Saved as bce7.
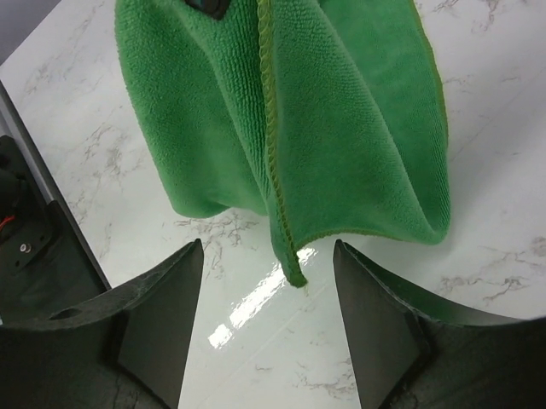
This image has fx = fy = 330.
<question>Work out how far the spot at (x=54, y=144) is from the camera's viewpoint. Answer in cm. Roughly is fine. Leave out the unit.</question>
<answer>42</answer>
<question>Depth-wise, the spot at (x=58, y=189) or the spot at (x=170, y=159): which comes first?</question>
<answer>spot at (x=170, y=159)</answer>
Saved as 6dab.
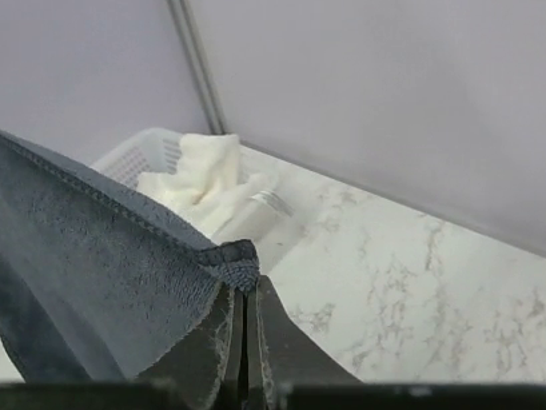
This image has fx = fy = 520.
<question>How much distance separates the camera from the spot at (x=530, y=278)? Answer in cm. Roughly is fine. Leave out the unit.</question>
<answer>70</answer>
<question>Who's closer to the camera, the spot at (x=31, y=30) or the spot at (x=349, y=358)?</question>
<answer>spot at (x=349, y=358)</answer>
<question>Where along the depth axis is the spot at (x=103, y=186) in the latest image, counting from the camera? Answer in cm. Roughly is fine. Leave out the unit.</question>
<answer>19</answer>
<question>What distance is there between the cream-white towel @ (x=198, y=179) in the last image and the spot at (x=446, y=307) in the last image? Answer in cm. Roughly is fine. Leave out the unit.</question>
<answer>41</answer>
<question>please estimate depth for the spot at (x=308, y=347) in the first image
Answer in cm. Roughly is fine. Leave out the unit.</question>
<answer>25</answer>
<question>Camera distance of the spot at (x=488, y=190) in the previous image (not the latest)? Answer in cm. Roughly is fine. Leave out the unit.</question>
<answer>24</answer>
